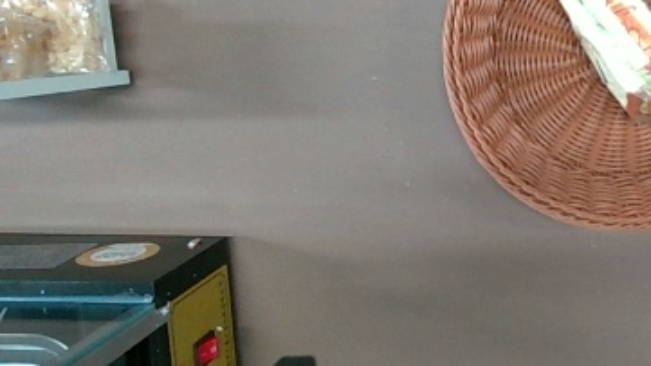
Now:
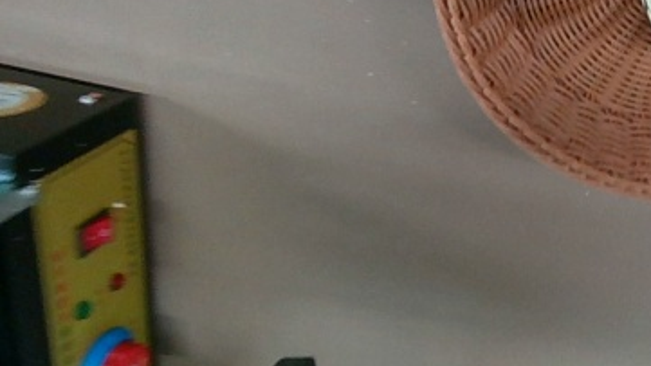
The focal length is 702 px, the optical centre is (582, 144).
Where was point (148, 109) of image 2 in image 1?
[235, 248]
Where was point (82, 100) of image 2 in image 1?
[188, 244]
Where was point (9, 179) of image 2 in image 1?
[150, 301]
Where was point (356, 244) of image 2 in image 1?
[413, 330]
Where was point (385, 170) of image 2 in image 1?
[429, 260]
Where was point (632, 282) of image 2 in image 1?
[645, 315]
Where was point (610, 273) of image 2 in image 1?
[626, 311]
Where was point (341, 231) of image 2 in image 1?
[400, 321]
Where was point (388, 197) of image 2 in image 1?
[435, 283]
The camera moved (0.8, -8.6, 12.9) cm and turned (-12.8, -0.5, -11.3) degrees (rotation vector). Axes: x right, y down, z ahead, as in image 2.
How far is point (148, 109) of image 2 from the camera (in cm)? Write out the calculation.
Match in image 1: (235, 248)
Lens distortion: small
Corrected for the turn = (235, 248) rotated by (12.8, 0.5, 11.3) degrees = (243, 22)
Shift in x = 243 - 148 = 95 px
Pixels from centre = 243 - 582 = -339 px
Depth = (focal length × move right - pixels from centre × move ahead) / shift = (702 × 0.8 - (-339) × 12.9) / 95 = (561.6 - (-4373.1)) / 95 = 4934.7 / 95 = 51.9 cm
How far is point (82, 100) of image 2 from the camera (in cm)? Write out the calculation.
Match in image 1: (188, 244)
Lens distortion: small
Corrected for the turn = (188, 244) rotated by (12.8, 0.5, 11.3) degrees = (197, 9)
Shift in x = 197 - 82 = 115 px
Pixels from centre = 197 - 582 = -385 px
Depth = (focal length × move right - pixels from centre × move ahead) / shift = (702 × 0.8 - (-385) × 12.9) / 115 = (561.6 - (-4966.5)) / 115 = 5528.1 / 115 = 48.1 cm
